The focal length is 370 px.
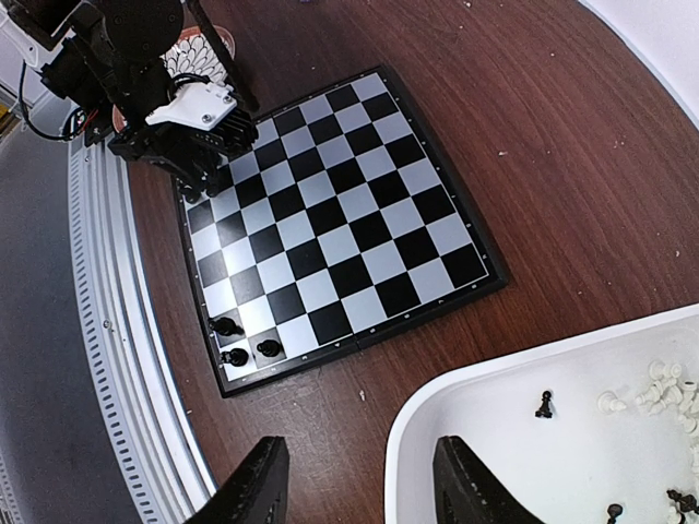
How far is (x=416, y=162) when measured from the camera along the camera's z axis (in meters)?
0.344

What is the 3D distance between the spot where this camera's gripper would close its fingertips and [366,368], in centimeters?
23.2

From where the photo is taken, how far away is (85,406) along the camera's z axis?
356 mm

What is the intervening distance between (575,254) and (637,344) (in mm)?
108

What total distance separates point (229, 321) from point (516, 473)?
297mm

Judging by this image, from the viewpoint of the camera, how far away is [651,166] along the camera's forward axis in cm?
31.6

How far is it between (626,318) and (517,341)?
118mm

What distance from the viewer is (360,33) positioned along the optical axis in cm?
42.5

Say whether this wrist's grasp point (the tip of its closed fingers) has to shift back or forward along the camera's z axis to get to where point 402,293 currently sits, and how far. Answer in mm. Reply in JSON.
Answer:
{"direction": "forward", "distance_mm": 223}

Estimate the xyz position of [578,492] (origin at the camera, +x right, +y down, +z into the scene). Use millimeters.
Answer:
(205, 214, 251)

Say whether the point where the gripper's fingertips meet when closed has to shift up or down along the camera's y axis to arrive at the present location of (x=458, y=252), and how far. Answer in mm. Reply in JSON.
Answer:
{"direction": "up", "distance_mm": 61}

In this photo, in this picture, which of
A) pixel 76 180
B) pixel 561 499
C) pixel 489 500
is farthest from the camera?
pixel 76 180

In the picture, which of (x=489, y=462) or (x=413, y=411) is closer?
(x=413, y=411)

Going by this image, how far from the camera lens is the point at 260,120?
1.289ft

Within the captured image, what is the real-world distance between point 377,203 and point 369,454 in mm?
229

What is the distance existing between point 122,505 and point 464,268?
473 mm

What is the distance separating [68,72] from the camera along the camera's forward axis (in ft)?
1.256

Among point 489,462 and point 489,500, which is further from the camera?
point 489,462

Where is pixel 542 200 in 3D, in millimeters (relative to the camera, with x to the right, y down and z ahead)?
(183, -58, 330)

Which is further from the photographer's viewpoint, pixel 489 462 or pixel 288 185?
pixel 288 185

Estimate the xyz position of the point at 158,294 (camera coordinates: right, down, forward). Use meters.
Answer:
(-0.221, 0.039, 0.377)

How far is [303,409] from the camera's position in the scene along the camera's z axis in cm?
32.0

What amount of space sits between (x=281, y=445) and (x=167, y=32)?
24.8 centimetres

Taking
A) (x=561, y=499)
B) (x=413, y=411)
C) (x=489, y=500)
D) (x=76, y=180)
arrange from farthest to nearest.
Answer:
(x=76, y=180)
(x=561, y=499)
(x=413, y=411)
(x=489, y=500)

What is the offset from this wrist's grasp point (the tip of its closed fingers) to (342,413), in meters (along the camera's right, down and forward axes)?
(-0.013, 0.083, 0.221)

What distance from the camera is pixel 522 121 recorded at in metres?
0.354

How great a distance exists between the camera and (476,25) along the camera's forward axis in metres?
0.400
